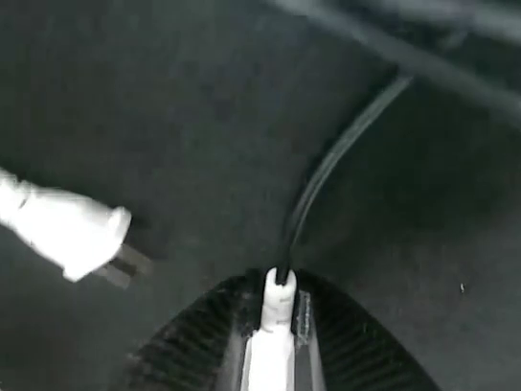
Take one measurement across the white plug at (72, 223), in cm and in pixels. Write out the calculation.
True size ≈ 2.1 cm
Edge pixels: (60, 265), (81, 196)
Apparent size = √((81 - 60)² + (265 - 196)²) = 72 px
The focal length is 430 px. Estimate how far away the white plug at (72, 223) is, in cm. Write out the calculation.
Distance from the camera = focal length × true size / apparent size = 430 × 2.1 / 72 = 12.5 cm
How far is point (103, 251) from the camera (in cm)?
12.2
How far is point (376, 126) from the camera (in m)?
0.106
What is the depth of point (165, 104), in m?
0.104
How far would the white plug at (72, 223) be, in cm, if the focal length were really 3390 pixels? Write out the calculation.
Distance from the camera = focal length × true size / apparent size = 3390 × 2.1 / 72 = 98.9 cm
